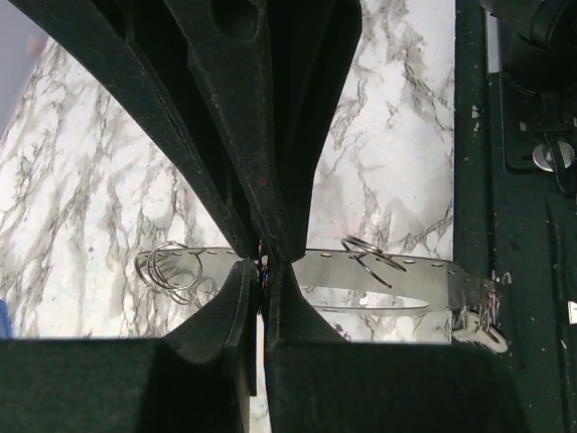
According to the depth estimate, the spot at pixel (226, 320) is 9.0 cm from the camera.
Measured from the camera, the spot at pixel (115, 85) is 8.6 cm away.
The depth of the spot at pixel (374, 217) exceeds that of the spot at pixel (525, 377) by 8.6 cm.
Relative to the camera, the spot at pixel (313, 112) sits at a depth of 12.0 cm.
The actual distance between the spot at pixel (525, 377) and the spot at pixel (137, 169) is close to 47.0 cm.
